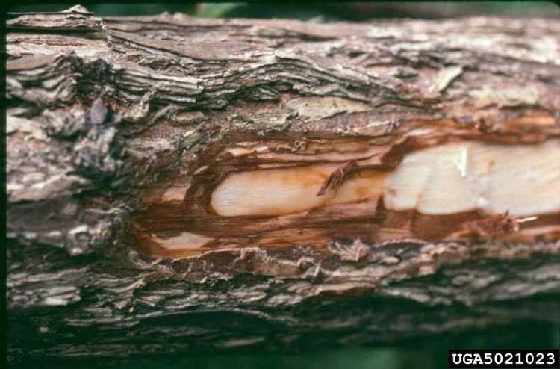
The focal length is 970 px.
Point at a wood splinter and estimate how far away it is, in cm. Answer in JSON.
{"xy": [338, 177], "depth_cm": 21.0}
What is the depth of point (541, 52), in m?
0.24
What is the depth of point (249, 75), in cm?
20.4
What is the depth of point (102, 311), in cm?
20.0
